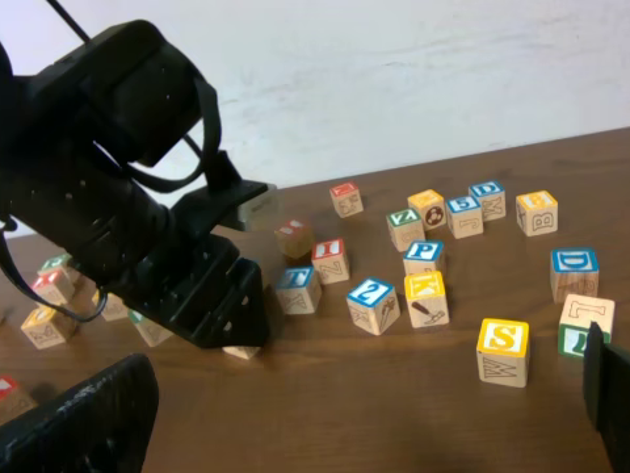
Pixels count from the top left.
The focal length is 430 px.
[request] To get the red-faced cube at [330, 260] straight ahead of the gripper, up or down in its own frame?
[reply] You'd move down.
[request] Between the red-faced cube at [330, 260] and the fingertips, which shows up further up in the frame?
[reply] The red-faced cube at [330, 260] is further up in the frame.
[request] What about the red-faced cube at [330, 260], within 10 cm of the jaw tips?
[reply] No.
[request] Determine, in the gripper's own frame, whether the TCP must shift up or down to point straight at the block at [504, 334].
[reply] You'd move down.
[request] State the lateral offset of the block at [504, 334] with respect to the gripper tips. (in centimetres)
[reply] 8.9 cm right, more or less.
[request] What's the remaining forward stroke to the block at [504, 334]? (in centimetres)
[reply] Roughly 15.1 cm ahead of the tips.
